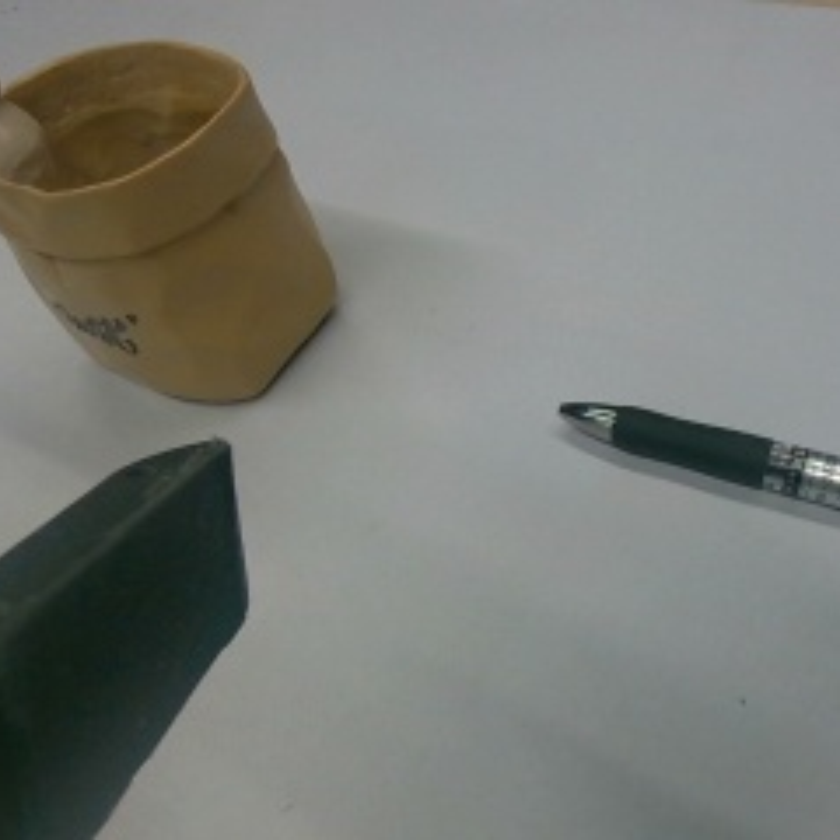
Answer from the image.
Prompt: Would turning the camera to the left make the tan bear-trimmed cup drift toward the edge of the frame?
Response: no

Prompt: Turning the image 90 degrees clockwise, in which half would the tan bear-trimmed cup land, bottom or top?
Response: top

